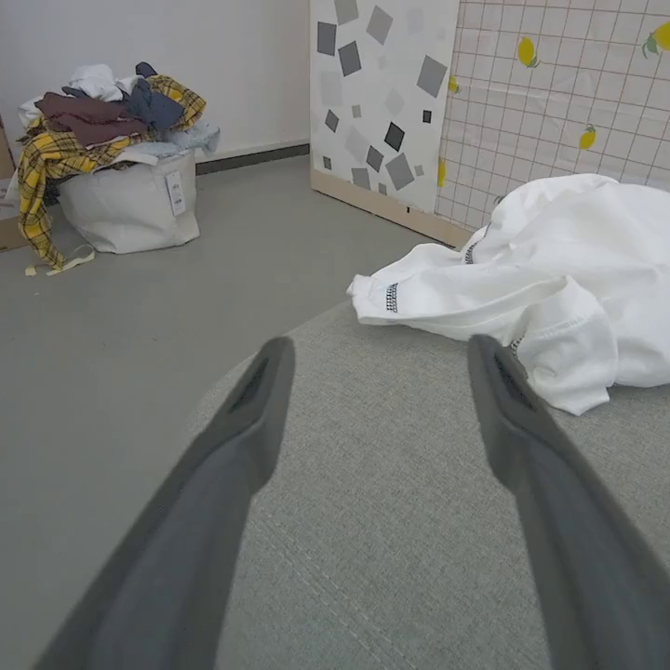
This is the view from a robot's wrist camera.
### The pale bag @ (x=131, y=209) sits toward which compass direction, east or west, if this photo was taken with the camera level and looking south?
east

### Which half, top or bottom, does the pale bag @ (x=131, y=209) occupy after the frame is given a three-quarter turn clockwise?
bottom

